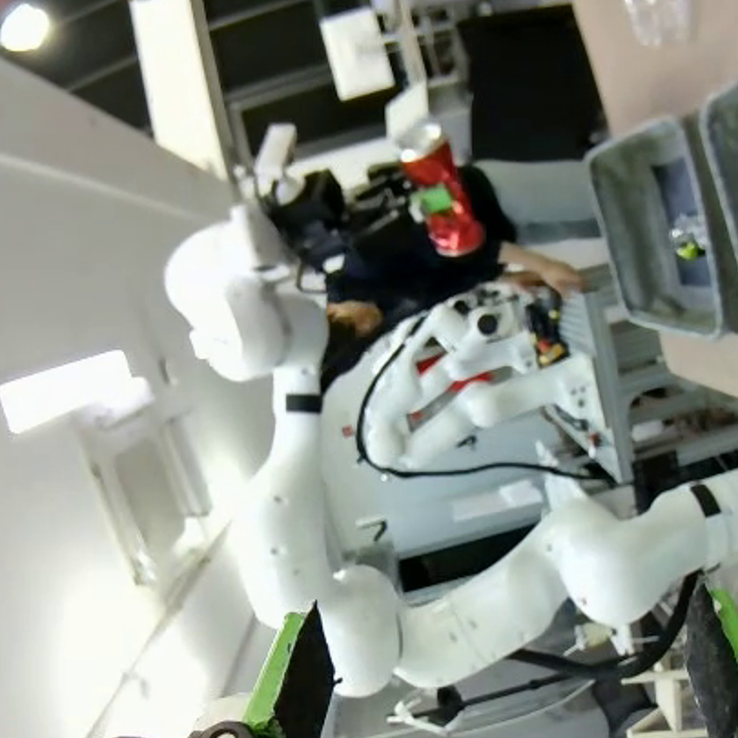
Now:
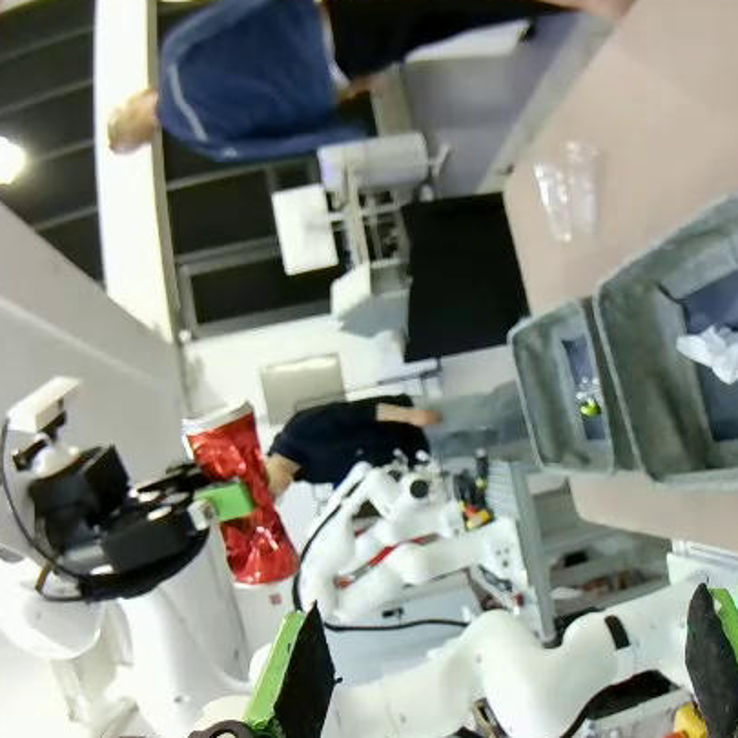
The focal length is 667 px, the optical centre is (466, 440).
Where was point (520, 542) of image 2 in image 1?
[596, 379]
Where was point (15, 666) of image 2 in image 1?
[77, 536]
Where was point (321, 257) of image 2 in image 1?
[376, 80]
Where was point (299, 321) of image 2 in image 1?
[355, 146]
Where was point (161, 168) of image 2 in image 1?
[200, 7]
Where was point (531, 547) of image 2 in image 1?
[608, 383]
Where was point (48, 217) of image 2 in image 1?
[83, 76]
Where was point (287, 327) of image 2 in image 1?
[345, 153]
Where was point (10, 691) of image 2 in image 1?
[72, 564]
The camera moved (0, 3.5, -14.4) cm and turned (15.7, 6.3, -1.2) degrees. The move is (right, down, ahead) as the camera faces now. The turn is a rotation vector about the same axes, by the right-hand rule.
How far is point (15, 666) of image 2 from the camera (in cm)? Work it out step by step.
In image 1: (77, 536)
Lens distortion: too large to triangulate
Depth by eye ≈ 187.1 cm
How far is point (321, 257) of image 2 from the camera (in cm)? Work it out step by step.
In image 1: (376, 80)
Lens distortion: too large to triangulate
Depth by eye ≈ 468.9 cm
